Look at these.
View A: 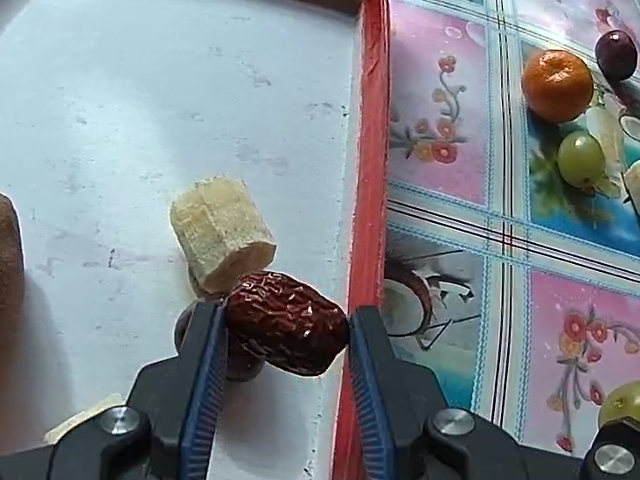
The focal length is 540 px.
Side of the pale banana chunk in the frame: left.
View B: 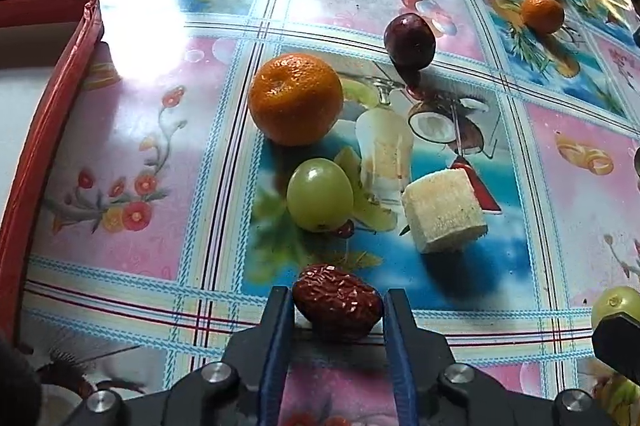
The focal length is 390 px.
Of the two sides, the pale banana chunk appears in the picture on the right.
